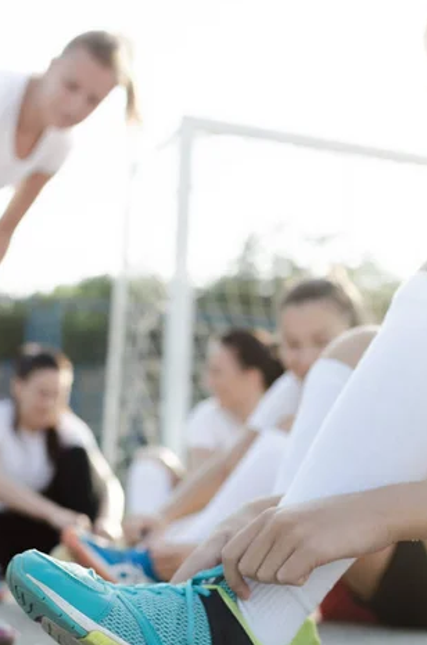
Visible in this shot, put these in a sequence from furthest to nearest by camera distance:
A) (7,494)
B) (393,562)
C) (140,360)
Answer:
(140,360), (7,494), (393,562)

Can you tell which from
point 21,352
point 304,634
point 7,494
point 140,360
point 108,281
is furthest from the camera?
point 108,281

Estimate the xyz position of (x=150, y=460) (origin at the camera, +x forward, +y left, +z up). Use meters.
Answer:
(4.01, 0.24, -0.53)

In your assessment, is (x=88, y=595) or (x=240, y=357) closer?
(x=88, y=595)

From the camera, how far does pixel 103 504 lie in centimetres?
336

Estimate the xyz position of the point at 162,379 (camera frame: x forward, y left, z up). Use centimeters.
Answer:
(598, 29, -33)

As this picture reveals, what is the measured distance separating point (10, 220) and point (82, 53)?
1.70 ft

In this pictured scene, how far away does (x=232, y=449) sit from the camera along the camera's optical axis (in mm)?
2661

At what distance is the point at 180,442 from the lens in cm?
511

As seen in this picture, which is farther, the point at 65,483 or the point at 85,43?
the point at 65,483

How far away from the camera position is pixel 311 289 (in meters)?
2.44

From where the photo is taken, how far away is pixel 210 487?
2.73m

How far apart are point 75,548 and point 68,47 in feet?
3.57

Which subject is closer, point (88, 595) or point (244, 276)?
point (88, 595)

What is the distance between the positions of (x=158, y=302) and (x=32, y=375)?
114 inches

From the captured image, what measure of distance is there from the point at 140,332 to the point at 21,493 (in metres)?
3.47

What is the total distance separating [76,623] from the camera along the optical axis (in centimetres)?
85

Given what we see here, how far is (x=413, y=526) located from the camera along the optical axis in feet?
2.93

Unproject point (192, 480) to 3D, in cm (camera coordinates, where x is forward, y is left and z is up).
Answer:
(279, 6, -42)

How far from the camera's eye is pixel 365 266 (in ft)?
20.8

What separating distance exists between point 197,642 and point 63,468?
257cm

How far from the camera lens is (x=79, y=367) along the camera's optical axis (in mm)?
15363

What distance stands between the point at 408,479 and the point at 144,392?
216 inches
